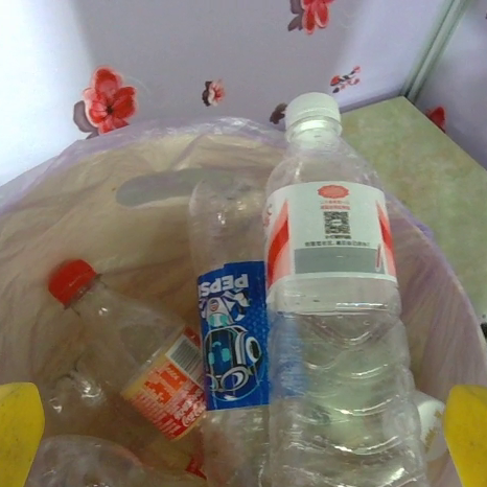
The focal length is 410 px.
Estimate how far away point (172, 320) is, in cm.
26.7
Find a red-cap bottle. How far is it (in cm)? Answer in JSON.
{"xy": [138, 355], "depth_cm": 25.7}
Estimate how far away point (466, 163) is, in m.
0.71
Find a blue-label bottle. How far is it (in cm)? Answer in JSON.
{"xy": [231, 334], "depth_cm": 22.2}
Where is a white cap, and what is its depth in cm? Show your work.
Pixel: (312, 109)
Edges: (286, 111), (337, 105)
Apparent size = √((337 − 286)² + (111 − 105)²) = 51 px
Physical size ≈ 3.0 cm
Distance from the camera = focal length × physical size / apparent size = 410 × 3.0 / 51 = 24.1 cm
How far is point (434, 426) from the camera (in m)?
0.19
